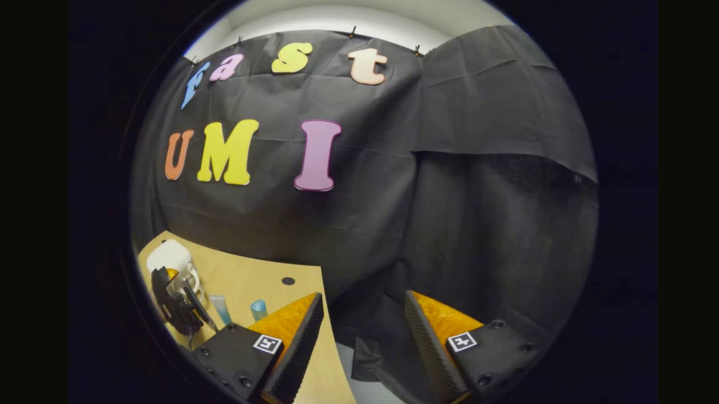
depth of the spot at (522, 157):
20.1 inches.
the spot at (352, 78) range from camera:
31.0 inches.
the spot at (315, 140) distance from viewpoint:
30.4 inches.
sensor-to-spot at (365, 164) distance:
34.7 inches.
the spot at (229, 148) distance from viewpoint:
26.9 inches.
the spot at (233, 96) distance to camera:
25.4 inches.
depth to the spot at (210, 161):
26.1 inches.
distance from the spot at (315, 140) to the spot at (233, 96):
20.6 inches.
